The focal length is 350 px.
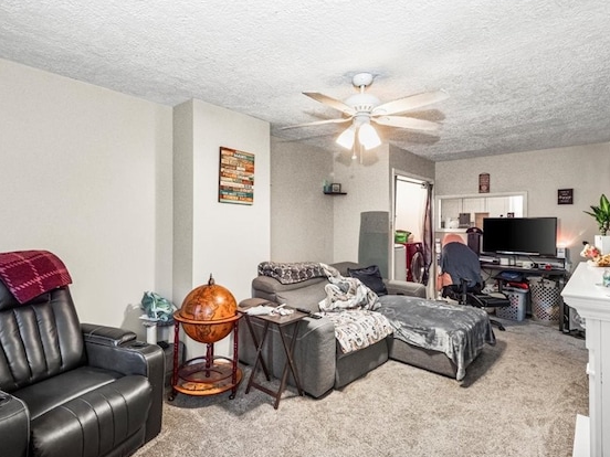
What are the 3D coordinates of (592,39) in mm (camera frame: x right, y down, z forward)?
(1700, -1122, 2131)

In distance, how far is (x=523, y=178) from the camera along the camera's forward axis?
5.35m

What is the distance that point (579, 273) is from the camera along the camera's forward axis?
8.45ft

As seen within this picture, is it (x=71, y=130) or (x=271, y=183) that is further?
(x=271, y=183)

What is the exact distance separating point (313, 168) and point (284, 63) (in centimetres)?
251

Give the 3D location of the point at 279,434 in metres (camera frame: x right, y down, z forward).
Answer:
(-0.17, 1.33, 2.24)

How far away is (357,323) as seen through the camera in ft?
10.1

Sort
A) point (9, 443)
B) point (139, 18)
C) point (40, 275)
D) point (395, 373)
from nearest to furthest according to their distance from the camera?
point (9, 443) < point (139, 18) < point (40, 275) < point (395, 373)

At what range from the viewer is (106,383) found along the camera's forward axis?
1929 mm

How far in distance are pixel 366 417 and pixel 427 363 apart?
1.04 m

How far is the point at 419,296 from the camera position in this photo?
4332 millimetres

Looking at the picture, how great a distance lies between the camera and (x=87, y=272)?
8.91 ft

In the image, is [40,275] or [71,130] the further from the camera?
[71,130]

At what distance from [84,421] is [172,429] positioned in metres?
0.75

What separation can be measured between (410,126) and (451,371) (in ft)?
6.96

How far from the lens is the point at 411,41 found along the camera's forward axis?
2.09 meters

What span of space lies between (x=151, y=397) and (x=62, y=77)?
240 centimetres

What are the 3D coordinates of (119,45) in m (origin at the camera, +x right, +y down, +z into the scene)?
(-1.15, -1.14, 2.10)

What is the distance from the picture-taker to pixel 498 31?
2.01 m

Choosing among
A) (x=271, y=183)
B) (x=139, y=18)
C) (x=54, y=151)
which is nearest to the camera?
(x=139, y=18)

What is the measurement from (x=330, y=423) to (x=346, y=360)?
609mm

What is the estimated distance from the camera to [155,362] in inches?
83.1
